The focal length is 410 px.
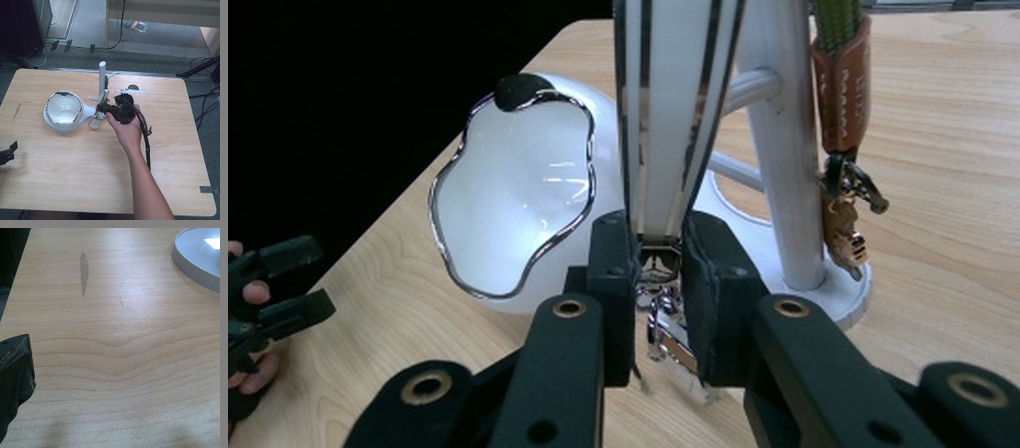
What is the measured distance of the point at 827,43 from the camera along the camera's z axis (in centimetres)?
10.0

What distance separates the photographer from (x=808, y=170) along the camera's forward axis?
0.136m

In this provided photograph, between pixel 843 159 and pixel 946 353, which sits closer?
pixel 843 159

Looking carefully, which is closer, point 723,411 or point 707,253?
point 707,253

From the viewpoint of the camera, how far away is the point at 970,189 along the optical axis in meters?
0.203

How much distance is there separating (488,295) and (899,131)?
250 mm

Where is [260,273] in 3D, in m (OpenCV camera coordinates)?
(-0.302, 0.042, 0.336)

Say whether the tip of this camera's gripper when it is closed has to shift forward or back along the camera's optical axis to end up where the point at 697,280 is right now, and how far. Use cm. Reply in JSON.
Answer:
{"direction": "back", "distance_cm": 2.7}

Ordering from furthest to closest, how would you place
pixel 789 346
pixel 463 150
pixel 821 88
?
pixel 463 150 > pixel 821 88 > pixel 789 346

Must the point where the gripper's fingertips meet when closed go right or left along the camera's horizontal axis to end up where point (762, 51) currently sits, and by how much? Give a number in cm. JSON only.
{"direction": "right", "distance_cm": 2.6}

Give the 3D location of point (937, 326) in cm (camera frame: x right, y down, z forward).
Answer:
(13.7, 4.5, 17.6)

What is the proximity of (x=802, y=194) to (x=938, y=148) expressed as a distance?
0.139 metres

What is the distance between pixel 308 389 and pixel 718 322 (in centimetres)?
38.3

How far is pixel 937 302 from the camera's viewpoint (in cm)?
18.1

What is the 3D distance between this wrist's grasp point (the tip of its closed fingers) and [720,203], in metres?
0.144

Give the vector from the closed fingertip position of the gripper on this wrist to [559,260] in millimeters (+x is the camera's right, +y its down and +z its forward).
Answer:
(-37, 10, 66)

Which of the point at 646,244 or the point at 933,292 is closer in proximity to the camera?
the point at 646,244

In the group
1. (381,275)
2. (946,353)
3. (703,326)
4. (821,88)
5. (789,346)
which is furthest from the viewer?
(381,275)

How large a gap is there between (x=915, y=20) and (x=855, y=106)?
248 mm

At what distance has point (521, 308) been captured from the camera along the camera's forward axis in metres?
0.199

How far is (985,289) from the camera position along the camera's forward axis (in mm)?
176

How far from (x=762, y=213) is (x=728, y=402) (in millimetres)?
108

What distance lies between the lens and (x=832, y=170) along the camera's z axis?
127 mm

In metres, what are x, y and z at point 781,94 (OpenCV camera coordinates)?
(0.044, -0.036, 0.111)

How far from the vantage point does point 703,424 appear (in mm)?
192

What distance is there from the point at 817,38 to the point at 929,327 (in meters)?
0.146

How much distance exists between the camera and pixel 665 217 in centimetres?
8.6
